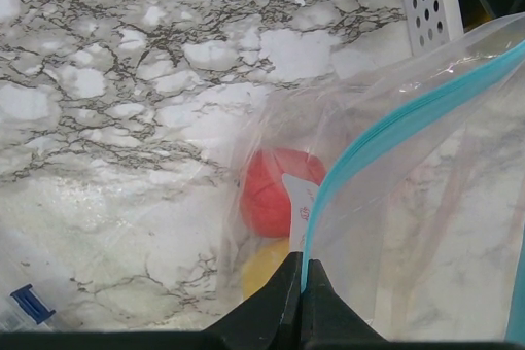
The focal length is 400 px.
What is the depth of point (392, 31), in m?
0.339
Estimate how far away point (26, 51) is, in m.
0.281
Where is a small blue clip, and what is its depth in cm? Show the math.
Position in the image: (30, 303)
Opposite edges: (19, 289), (47, 320)
Apparent size = sqrt((47 - 19)**2 + (320 - 289)**2) = 42 px
Real size ~ 2.6 cm
Distance from the camera = focal length * real size / apparent size = 400 * 2.6 / 42 = 24.8 cm
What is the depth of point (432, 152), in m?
0.357
